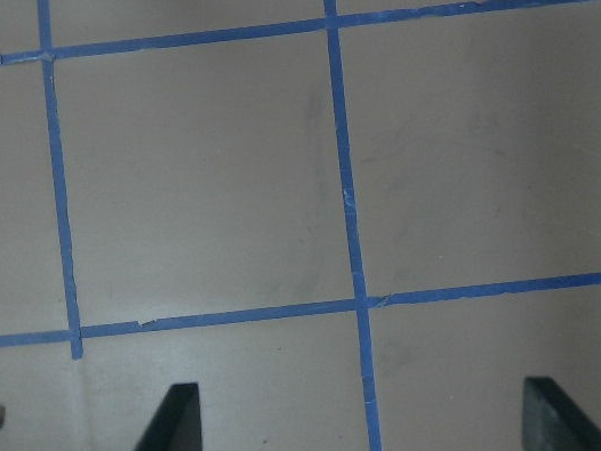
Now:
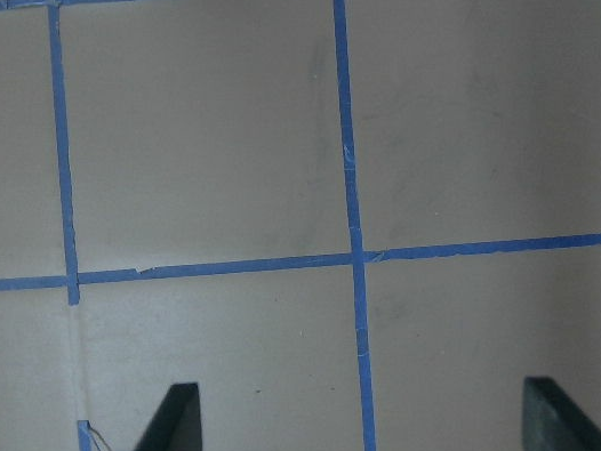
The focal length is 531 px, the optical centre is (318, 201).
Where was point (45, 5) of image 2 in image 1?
[39, 59]
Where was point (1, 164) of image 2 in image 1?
[1, 221]
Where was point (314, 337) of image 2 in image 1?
[320, 385]
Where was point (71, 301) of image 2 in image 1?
[74, 356]
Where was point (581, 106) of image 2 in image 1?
[585, 142]
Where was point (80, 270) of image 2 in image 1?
[82, 324]
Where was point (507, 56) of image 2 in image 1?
[508, 93]
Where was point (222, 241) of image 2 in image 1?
[223, 291]
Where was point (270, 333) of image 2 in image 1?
[275, 383]
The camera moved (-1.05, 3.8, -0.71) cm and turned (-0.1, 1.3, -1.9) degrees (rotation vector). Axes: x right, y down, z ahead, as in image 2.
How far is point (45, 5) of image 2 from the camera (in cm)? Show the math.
Same point in image 1: (39, 59)
Lens distortion: small
With the camera's turn undone = (39, 59) rotated by (0.1, -1.3, 1.9) degrees = (28, 47)
Shift in y = 47 − 5 = 42 px
Pixels from centre = 47 − 201 = -154 px
Depth = (focal length × move down − pixels from centre × move ahead) / shift = (531 × 3.8 − (-154) × (-0.71)) / 42 = (2017.8 − 109.34) / 42 = 1908.46 / 42 = 45.4 cm
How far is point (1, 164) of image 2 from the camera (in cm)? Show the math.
Same point in image 1: (1, 221)
Lens distortion: small
With the camera's turn undone = (1, 221) rotated by (0.1, -1.3, 1.9) degrees = (-16, 209)
Shift in y = 209 − 164 = 45 px
Pixels from centre = 209 − 201 = 8 px
Depth = (focal length × move down − pixels from centre × move ahead) / shift = (531 × 3.8 − 8 × (-0.71)) / 45 = (2017.8 − (-5.68)) / 45 = 2023.48 / 45 = 45.0 cm
